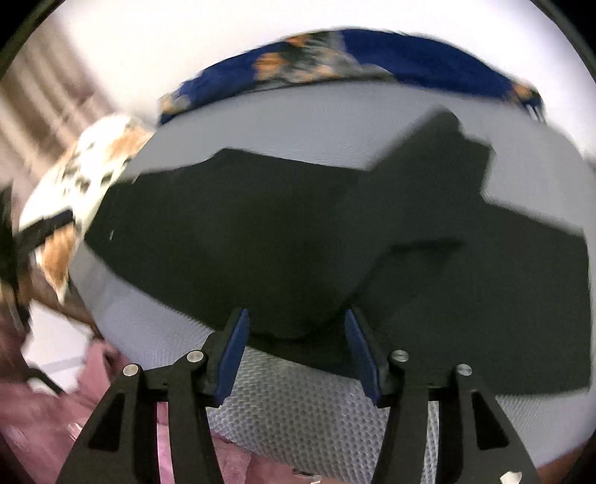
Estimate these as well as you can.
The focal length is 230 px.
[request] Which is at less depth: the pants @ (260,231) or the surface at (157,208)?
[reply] the pants @ (260,231)
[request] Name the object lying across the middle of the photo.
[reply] a black garment, likely pants
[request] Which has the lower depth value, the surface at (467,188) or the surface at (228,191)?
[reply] the surface at (467,188)
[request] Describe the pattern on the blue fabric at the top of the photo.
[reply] orange and grey floral-like print
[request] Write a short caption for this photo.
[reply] Robot gripper facing dark clothing
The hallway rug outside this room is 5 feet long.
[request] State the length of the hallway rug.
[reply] 5 feet
